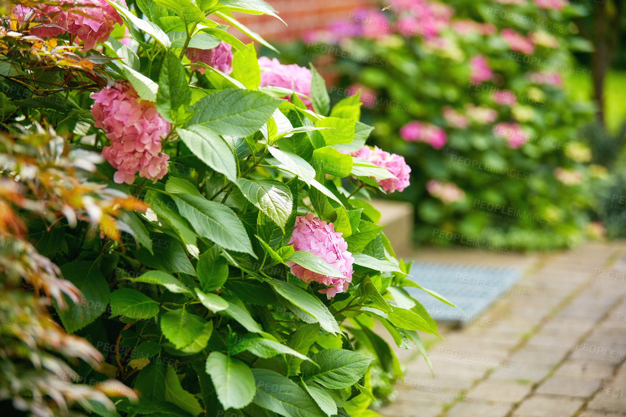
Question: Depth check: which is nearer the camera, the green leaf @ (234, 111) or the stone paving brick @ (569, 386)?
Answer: The green leaf

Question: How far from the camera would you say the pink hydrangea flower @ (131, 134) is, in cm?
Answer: 143.3 centimeters

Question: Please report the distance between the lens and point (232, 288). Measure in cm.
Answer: 152.0 centimeters

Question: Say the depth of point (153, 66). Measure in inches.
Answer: 64.3 inches

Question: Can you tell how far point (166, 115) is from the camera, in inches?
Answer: 56.2 inches

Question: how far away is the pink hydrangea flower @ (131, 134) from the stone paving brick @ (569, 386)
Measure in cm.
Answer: 140.6 centimeters

